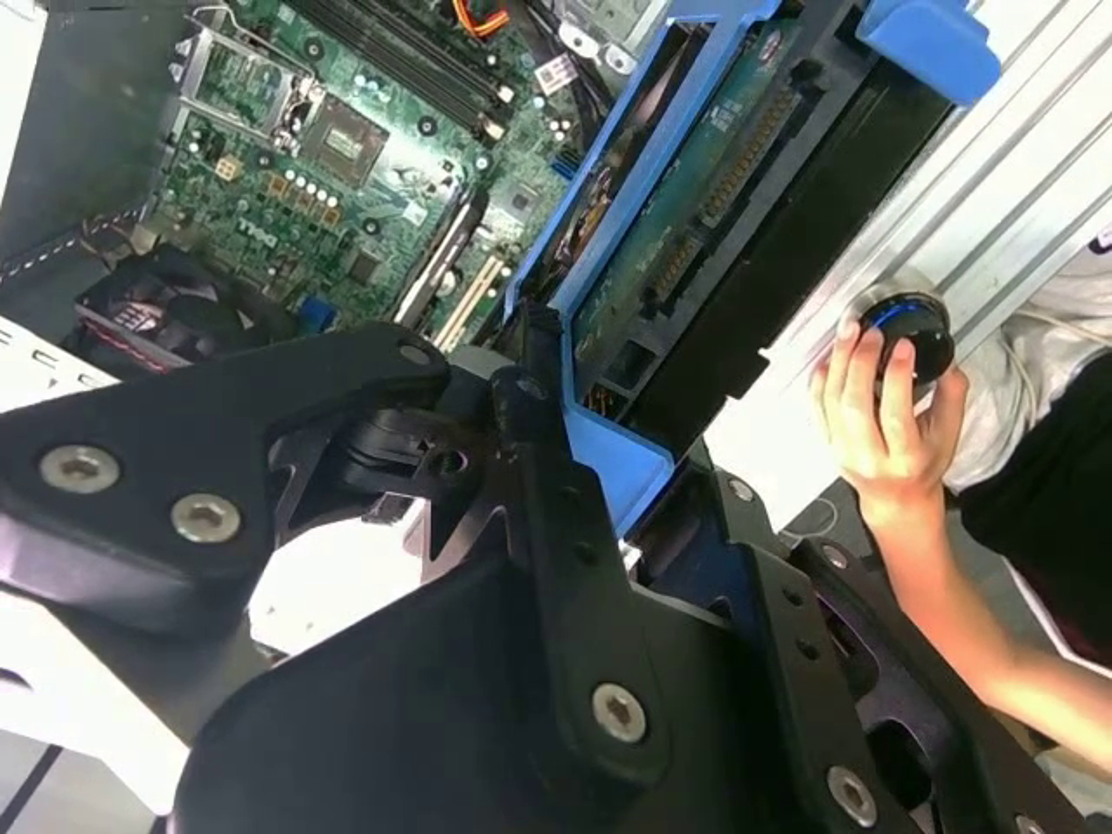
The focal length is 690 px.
range to the processor chip seen at (344, 139) = 41.8 cm
the processor chip seen at (344, 139) - width = 4.1 cm
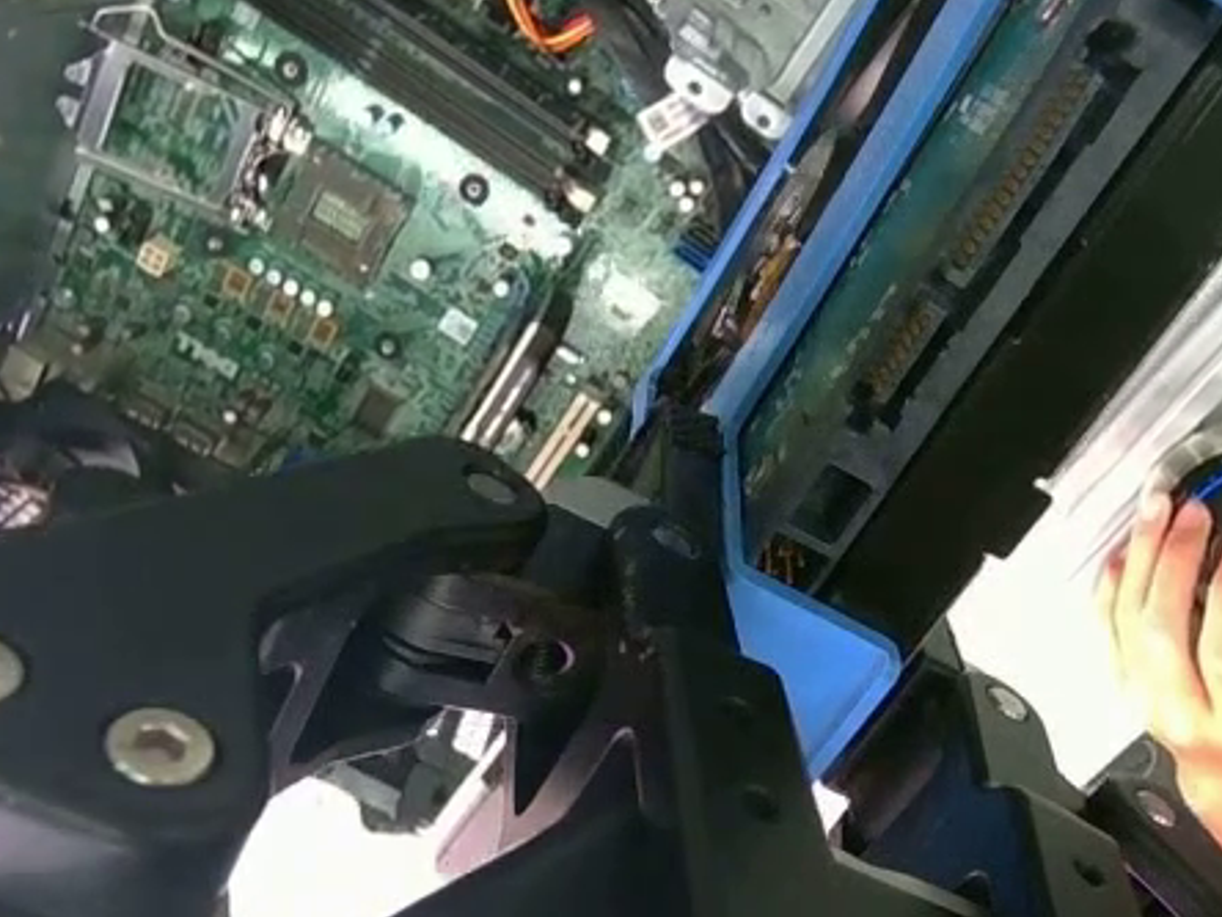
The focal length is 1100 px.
range to the processor chip seen at (337, 213) = 41.4 cm
